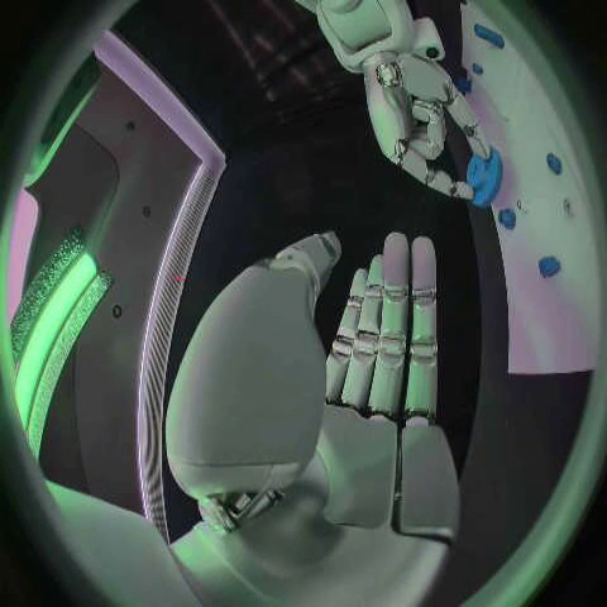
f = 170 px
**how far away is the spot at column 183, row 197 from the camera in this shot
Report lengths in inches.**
Along the camera's viewing axis, the spot at column 183, row 197 is 40 in out.

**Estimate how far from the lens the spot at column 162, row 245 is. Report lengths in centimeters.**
The spot at column 162, row 245 lies at roughly 90 cm from the camera.

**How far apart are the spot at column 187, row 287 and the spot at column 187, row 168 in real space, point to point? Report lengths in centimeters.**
The distance from the spot at column 187, row 287 to the spot at column 187, row 168 is 81 cm.

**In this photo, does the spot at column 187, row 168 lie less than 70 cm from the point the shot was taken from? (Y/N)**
N

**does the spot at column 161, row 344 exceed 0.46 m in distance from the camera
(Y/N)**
Y

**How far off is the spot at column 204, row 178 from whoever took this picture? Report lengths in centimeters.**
From the lens, the spot at column 204, row 178 is about 114 cm away.

